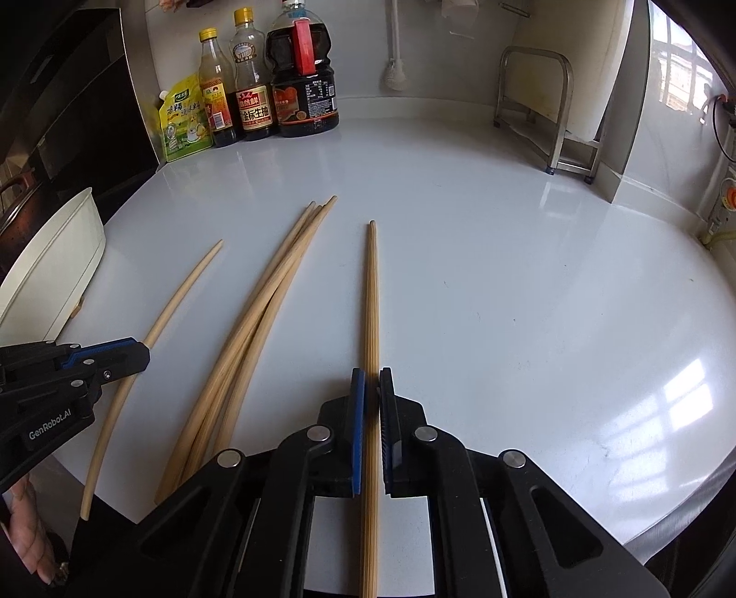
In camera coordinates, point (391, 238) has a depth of 19 cm.
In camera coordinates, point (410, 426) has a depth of 9 cm.
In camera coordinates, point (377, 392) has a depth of 12 cm.
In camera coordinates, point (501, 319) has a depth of 15 cm.
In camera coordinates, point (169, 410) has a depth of 12 cm.
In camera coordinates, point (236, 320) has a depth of 16 cm.
